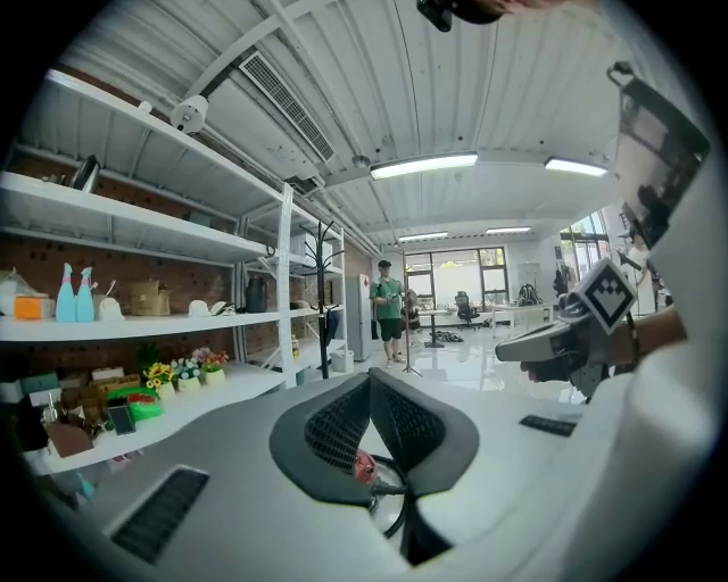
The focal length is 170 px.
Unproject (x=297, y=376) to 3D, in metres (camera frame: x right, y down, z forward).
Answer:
(-0.642, 0.825, 1.440)

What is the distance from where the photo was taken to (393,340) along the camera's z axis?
2658mm

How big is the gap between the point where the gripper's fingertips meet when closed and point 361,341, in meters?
2.804

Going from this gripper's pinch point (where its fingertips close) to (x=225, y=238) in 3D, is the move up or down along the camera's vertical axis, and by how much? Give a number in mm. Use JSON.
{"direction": "up", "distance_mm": 306}

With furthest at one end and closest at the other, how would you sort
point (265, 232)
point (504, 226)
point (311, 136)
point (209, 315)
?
point (504, 226) > point (265, 232) > point (311, 136) > point (209, 315)

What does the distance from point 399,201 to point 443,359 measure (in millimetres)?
2951

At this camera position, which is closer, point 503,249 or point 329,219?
point 329,219

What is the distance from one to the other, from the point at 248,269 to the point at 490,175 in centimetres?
355.0

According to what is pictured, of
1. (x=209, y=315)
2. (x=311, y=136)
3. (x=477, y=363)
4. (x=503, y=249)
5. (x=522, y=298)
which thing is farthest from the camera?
(x=503, y=249)

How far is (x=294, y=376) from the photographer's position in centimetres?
111.2

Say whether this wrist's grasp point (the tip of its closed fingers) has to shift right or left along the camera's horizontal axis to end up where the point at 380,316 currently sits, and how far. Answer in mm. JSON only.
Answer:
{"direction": "right", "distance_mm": 210}

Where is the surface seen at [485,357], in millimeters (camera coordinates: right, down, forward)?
(2005, 1164, 2451)

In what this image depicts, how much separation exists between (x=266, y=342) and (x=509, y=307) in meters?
3.934

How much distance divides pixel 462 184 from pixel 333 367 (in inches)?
135.78

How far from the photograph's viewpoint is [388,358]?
8.907 ft

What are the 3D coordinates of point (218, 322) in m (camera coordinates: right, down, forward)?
(-0.693, 0.158, 0.657)

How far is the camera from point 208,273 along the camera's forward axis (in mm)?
1093

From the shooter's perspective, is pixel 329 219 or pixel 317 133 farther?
pixel 329 219

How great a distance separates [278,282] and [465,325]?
214.34 inches

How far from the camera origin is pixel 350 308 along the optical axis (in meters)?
2.862

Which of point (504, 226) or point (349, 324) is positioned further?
point (504, 226)

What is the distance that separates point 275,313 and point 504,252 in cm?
655.7

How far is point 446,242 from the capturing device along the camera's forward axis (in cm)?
525.9

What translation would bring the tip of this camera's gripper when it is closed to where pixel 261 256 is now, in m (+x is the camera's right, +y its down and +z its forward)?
(-0.704, -0.269, 0.915)

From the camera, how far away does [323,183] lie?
2082 mm

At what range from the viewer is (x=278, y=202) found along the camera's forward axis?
1104 millimetres

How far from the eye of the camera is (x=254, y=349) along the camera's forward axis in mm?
1473
